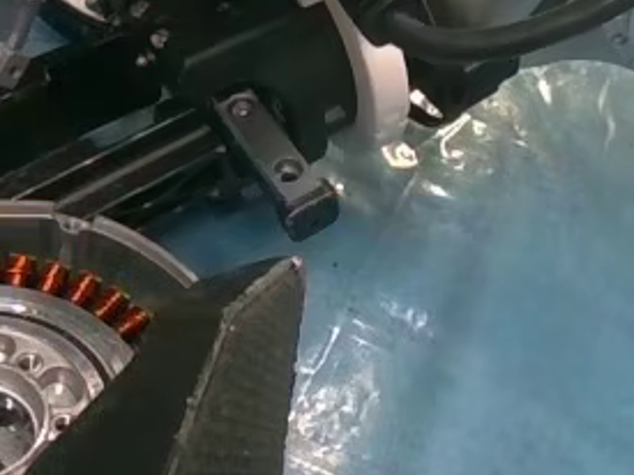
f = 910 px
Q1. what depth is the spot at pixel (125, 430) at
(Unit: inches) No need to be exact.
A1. 3

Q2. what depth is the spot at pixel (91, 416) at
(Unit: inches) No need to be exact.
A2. 3

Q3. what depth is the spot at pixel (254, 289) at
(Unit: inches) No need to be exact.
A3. 4

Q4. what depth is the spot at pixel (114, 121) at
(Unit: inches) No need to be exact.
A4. 9

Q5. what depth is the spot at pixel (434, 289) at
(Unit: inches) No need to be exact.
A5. 9

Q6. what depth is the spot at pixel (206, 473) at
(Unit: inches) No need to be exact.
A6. 3

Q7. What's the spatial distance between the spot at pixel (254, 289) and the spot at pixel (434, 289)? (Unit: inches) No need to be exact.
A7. 6

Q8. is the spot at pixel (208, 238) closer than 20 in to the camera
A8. yes

